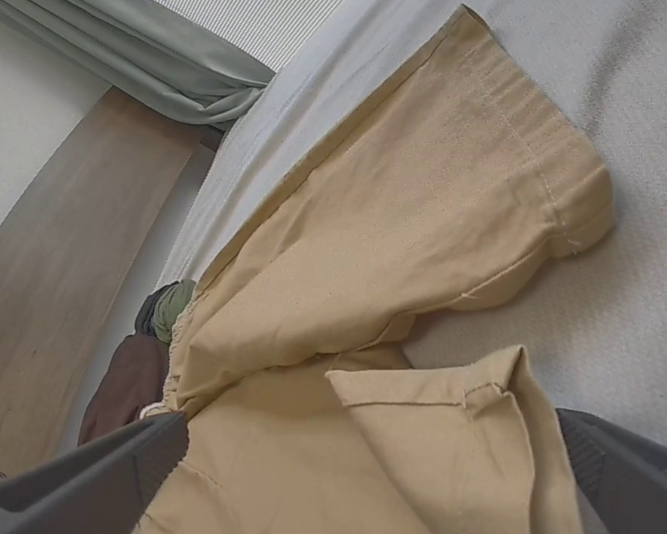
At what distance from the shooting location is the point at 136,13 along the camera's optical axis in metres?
1.031

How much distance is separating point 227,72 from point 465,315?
4.323 ft

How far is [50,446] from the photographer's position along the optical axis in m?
0.812

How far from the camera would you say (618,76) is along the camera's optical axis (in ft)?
0.407

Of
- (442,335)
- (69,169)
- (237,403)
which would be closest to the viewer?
(442,335)

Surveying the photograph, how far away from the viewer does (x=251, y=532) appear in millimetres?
209

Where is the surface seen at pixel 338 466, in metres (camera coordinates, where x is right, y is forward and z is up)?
(0.001, 0.177, -0.095)

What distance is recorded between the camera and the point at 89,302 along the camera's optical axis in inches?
39.06

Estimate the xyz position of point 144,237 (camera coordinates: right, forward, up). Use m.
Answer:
(-0.582, 1.144, 0.082)

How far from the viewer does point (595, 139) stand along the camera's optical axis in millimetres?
126

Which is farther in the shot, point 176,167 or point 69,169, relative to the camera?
point 176,167

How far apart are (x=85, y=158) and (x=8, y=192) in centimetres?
26.3

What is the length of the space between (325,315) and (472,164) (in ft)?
0.336

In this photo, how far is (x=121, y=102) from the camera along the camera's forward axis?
123.1 centimetres

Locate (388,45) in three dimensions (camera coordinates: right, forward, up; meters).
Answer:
(0.058, 0.385, 0.242)

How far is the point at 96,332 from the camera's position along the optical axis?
0.979 meters

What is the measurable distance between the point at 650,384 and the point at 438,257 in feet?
0.252

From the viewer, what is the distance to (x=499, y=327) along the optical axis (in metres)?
0.135

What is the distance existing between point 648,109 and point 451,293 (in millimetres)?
101

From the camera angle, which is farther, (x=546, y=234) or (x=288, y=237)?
(x=288, y=237)

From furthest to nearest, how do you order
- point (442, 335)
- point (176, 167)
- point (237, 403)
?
point (176, 167) > point (237, 403) > point (442, 335)

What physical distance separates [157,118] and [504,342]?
1.468 metres

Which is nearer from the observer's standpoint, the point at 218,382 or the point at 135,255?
the point at 218,382
